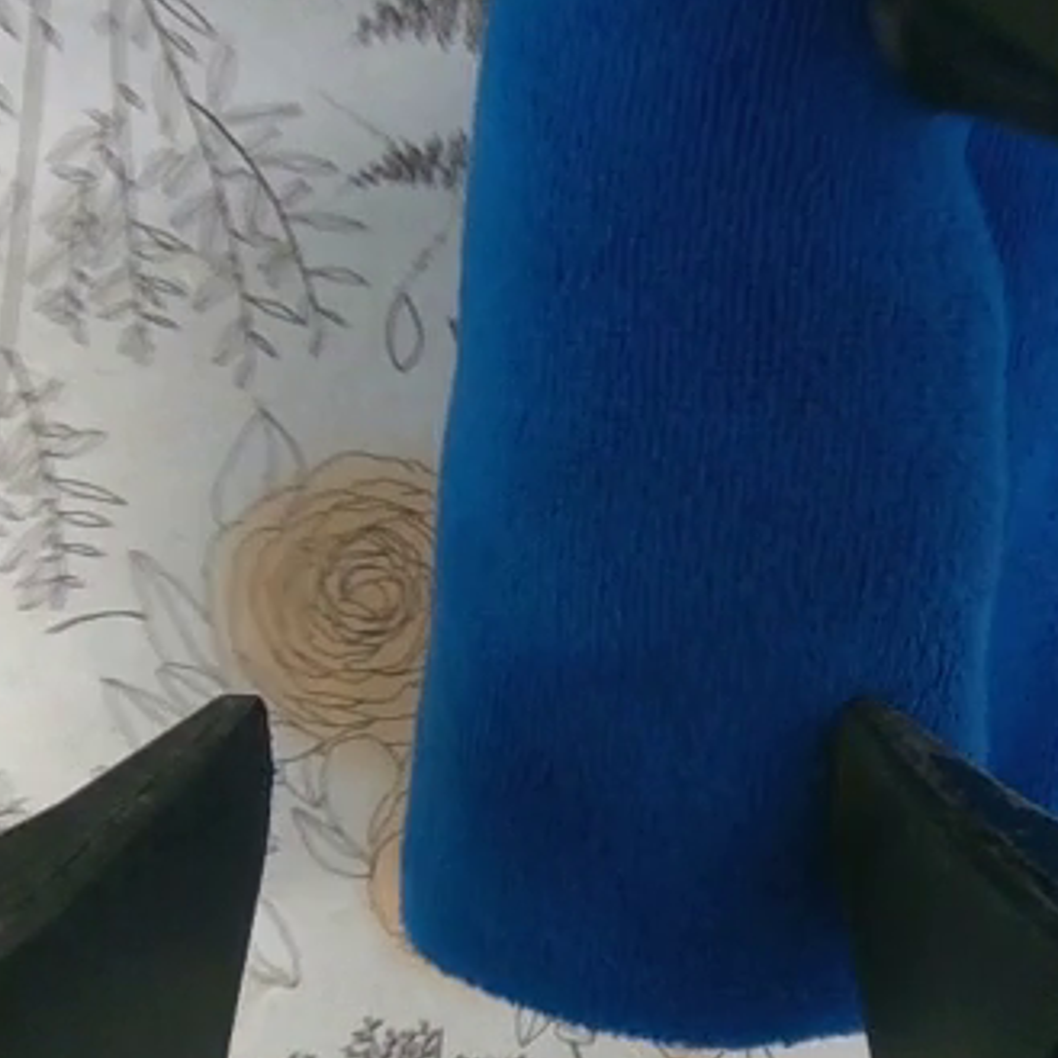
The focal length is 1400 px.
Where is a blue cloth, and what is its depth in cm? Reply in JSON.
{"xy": [799, 426], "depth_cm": 13.7}
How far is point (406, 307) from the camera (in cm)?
18.2
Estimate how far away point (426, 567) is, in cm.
18.8
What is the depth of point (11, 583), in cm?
18.0
